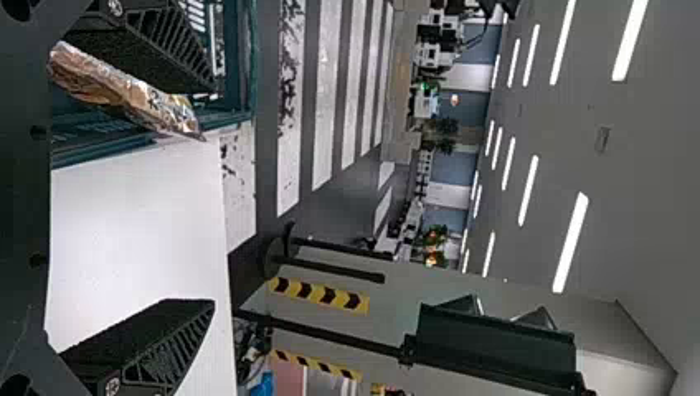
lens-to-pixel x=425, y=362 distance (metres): 1.69
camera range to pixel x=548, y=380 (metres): 1.62
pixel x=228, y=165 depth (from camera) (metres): 2.05
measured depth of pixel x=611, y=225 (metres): 3.15
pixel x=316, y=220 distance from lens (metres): 3.74
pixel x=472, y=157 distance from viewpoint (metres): 14.46
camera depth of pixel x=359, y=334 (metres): 2.70
